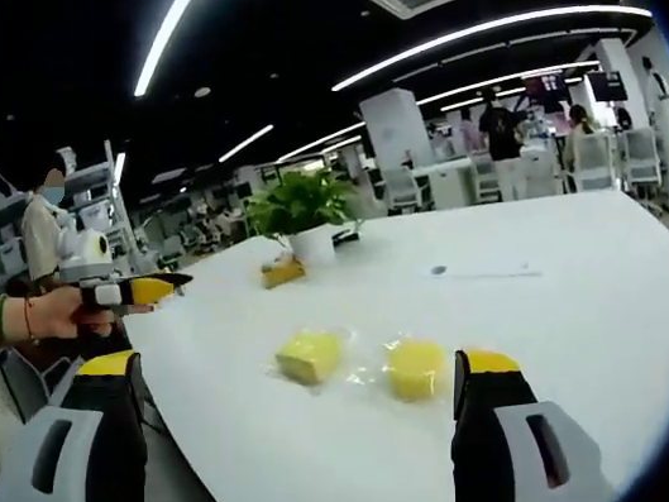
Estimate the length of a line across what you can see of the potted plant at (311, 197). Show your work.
Real size ~ 27.5 cm
Edge pixels: (284, 239), (329, 171)
Apparent size = sqrt((329 - 284)**2 + (239 - 171)**2) = 82 px
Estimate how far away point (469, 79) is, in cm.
421.1
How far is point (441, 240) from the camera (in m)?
0.716
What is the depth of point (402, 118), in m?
4.880
